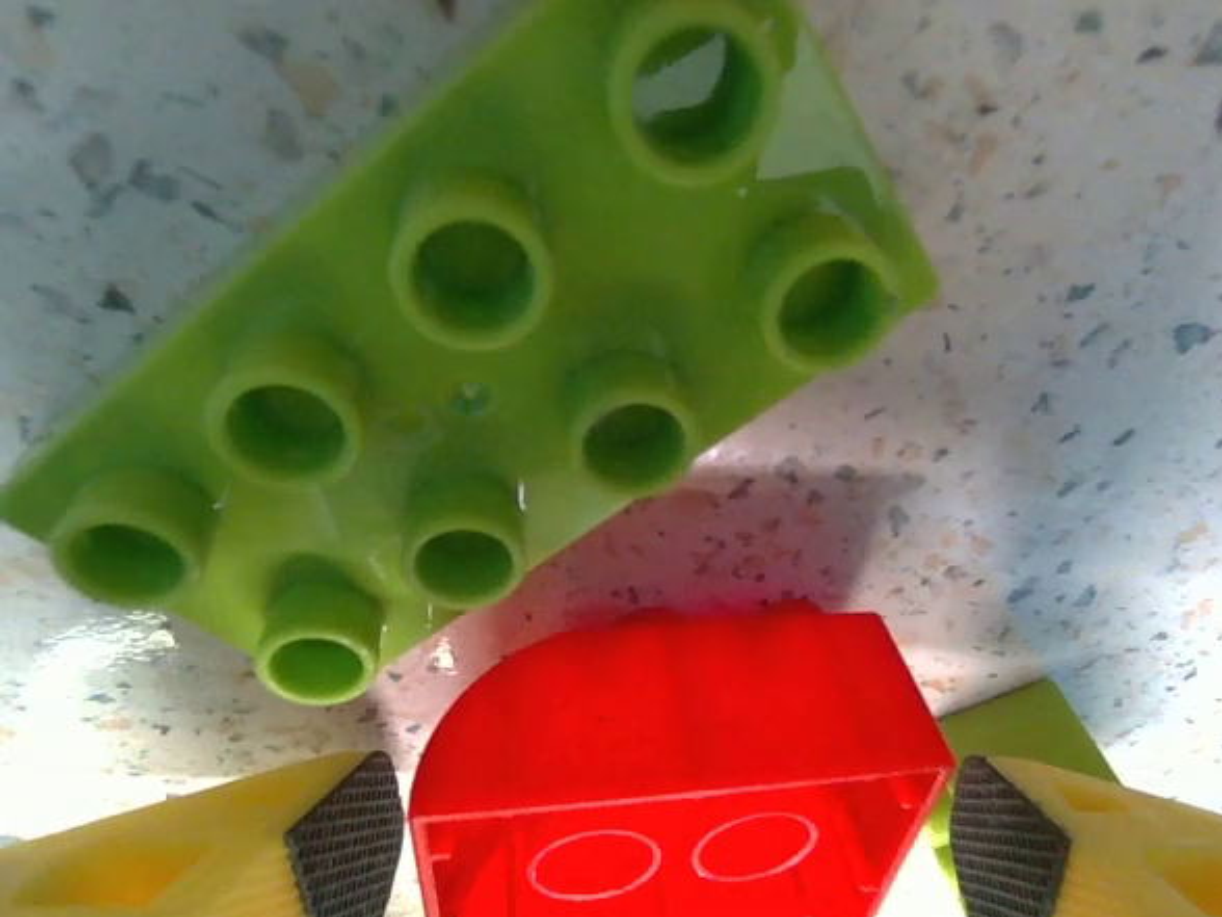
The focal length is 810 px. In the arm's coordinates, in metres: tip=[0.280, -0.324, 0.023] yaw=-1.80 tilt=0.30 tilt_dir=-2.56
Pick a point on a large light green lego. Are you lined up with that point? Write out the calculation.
Large light green lego: at (470, 315)
Going straight down, the gripper lands at: (675, 795)
Error right in the picture ≈ -0.014 m
Error up in the picture ≈ 0.063 m
Picture right, in the arm's axes = (cos(yaw), sin(yaw)) = (cos(-1.80), sin(-1.80)) = (-0.227, -0.974)
Picture up, in the arm's axes = (-sin(yaw), cos(yaw)) = (0.974, -0.227)
Move = error right × picture right + error up × picture up = -0.014 × (-0.227, -0.974) + 0.063 × (0.974, -0.227) = (0.065, -0.001) m
Target = tip + move = (0.280, -0.324) + (0.065, -0.001) = (0.345, -0.325) m
Distance to move = √(0.065² + (-0.001)²) = 0.065 m
Lined up (within 0.02 m)? 0.065 ≥ 0.02, so no
